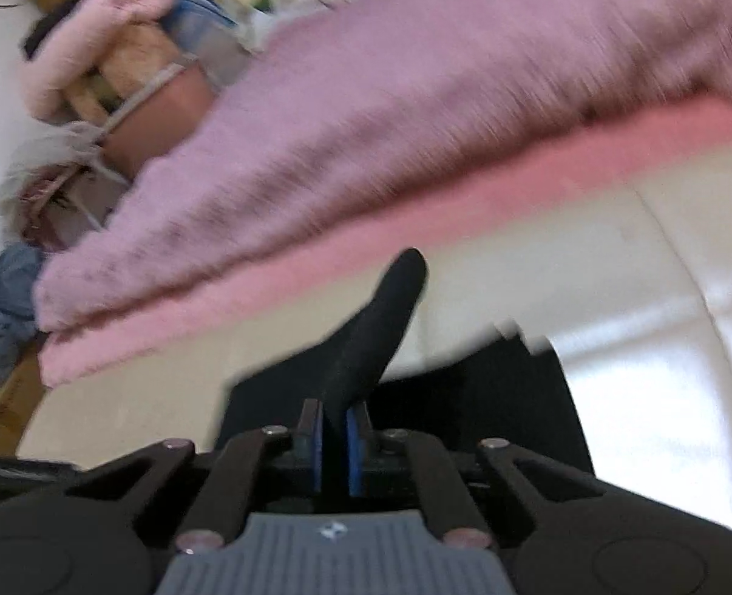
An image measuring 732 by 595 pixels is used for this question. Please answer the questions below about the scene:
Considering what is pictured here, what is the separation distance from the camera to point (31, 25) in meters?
1.637

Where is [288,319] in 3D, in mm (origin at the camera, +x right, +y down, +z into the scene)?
(-77, 22, 447)

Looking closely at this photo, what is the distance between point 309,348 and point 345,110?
256 mm

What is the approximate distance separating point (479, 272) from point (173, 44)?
2.097 m

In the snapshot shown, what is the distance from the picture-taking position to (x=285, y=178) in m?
0.479

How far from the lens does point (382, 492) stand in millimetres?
88

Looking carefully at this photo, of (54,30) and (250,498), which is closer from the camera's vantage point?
(250,498)

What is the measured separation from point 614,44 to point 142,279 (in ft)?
2.095

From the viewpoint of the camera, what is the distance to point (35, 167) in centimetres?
130.9

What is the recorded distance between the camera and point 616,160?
1.126ft

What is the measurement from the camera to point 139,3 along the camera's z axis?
4.966ft

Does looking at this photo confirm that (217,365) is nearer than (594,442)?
No

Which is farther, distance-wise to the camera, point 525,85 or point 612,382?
point 525,85

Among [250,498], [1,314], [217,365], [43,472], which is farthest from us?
[1,314]

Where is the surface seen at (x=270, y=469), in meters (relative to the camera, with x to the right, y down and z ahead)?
(-0.019, 0.035, 0.086)

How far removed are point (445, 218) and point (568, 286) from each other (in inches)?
6.09

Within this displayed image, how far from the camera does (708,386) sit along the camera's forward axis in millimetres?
190

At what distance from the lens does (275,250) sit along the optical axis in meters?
0.515

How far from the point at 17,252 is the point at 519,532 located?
5.852 ft

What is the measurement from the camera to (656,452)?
18.7 cm

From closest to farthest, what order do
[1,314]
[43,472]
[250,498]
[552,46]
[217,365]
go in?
[250,498]
[43,472]
[552,46]
[217,365]
[1,314]

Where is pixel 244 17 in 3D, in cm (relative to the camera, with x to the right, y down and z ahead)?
(-60.2, -144.4, 195.0)

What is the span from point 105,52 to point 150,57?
21.4cm
